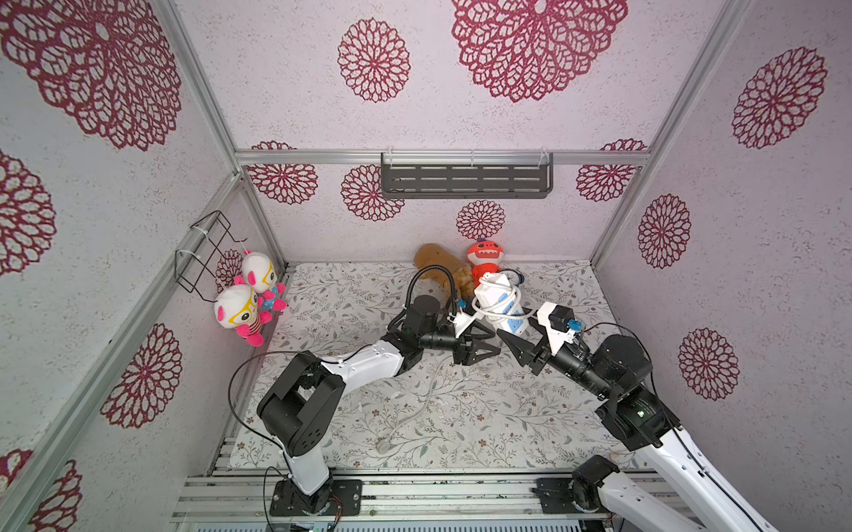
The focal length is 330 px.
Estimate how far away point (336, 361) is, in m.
0.53
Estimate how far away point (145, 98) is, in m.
0.66
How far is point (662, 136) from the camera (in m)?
0.89
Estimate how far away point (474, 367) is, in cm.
97.0
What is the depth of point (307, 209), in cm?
109.8
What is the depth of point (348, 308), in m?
1.11
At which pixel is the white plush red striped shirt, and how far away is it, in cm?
(237, 307), 86.4 cm
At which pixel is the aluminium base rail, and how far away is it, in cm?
(506, 500), 76.7 cm
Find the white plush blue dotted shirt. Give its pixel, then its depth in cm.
(259, 275), 94.4 cm
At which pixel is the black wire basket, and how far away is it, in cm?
(211, 232), 82.0 cm
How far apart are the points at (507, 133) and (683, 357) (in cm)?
76.3
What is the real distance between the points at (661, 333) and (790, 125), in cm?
54.4
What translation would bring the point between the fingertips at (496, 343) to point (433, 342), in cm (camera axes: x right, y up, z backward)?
-14.8, 0.9, 3.9
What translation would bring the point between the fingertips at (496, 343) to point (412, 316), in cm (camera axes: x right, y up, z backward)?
-19.1, 7.0, 9.6
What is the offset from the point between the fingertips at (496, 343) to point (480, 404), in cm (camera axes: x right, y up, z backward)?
-1.5, -18.5, -13.8
